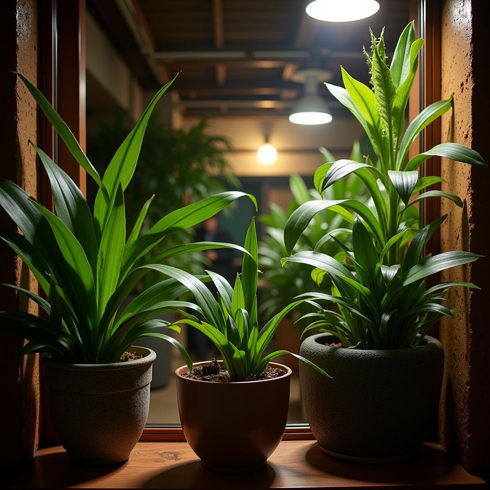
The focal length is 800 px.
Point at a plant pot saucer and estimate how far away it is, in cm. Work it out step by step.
Position in the image: (367, 459)
Opposite edges: (320, 448), (411, 458)
Size in the image = √((411 − 320)² + (458 − 448)²) = 92 px
True size ≈ 13.5 cm
Distance from the camera = focal length × true size ÷ size in the image = 800 × 13.5 ÷ 92 = 117.4 cm
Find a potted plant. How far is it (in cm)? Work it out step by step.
Position in the image: (380, 278)
Opposite edges: (368, 461), (412, 22)
Size in the image = √((412 − 368)² + (461 − 22)²) = 441 px
True size ≈ 65.3 cm
Distance from the camera = focal length × true size ÷ size in the image = 800 × 65.3 ÷ 441 = 118.5 cm
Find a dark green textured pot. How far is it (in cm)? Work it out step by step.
Position in the image: (371, 398)
Opposite edges: (303, 397), (438, 399)
Size in the image = √((438 − 303)² + (399 − 397)²) = 135 px
True size ≈ 19.5 cm
Distance from the camera = focal length × true size ÷ size in the image = 800 × 19.5 ÷ 135 = 115.6 cm
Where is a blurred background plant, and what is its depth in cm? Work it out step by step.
Position in the image: (166, 174)
Opposite edges: (121, 111), (207, 264)
Size in the image = √((207 − 121)² + (264 − 111)²) = 176 px
True size ≈ 64.0 cm
Distance from the camera = focal length × true size ÷ size in the image = 800 × 64.0 ÷ 176 = 290.9 cm
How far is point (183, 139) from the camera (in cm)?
298.5
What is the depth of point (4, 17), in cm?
117.9
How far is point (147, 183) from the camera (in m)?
2.784
